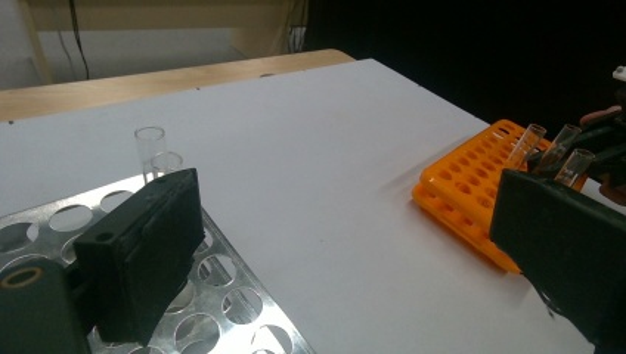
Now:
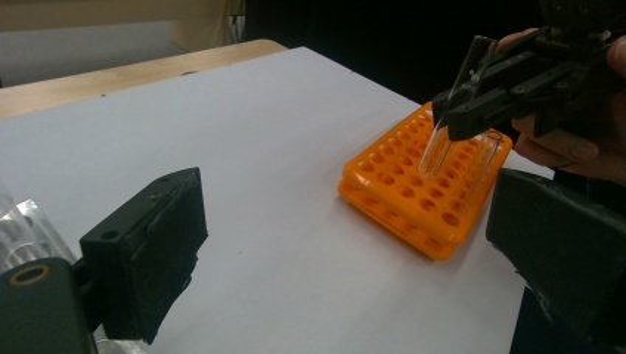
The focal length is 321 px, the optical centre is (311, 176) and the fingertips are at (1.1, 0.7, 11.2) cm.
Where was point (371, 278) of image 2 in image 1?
[443, 280]
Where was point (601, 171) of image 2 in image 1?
out of view
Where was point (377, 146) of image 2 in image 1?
[453, 156]
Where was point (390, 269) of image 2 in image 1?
[462, 274]
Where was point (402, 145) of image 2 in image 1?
[477, 158]
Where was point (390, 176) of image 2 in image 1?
[467, 185]
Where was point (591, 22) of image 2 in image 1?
out of view
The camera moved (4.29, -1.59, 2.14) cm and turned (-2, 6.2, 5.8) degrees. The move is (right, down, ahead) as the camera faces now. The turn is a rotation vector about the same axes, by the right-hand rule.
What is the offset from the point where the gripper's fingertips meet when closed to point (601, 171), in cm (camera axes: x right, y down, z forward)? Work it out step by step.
In image 1: out of view, so can't triangulate
Depth by eye ~ 25.6 cm
Right of the camera ~ 23.5 cm
Down from the camera ~ -0.4 cm
From the fingertips = (right, down, depth) - fingertips = (23.5, -0.4, 25.6) - (1.1, 0.7, 11.2) = (22.4, -1.1, 14.4) cm
Would closing now pinch that exact spot? no
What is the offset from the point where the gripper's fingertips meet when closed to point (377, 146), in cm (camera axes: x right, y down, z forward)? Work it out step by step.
In image 1: (453, 156)
Lens distortion: small
With the camera's turn undone = (453, 156) rotated by (2, -6.2, -5.8) degrees = (411, 134)
Parallax in x = 411 - 377 = 34 px
Pixels from centre = 411 - 311 = 100 px
Depth = (focal length * move right - pixels from centre * move ahead) / parallax = (321 * 4.29 - 100 * 2.14) / 34 = (1377.09 - 214) / 34 = 1163.09 / 34 = 34.2 cm
Right of the camera = (x - centre x) * depth / focal length = (377 - 311) * 34.2 / 321 = 7.0 cm
Down from the camera = (y - centre y) * depth / focal length = (146 - 176) * 34.2 / 321 = -3.2 cm
From the fingertips = (right, down, depth) - fingertips = (7.0, -3.2, 34.2) - (1.1, 0.7, 11.2) = (5.9, -3.9, 23.0) cm
Would closing now pinch that exact spot? no
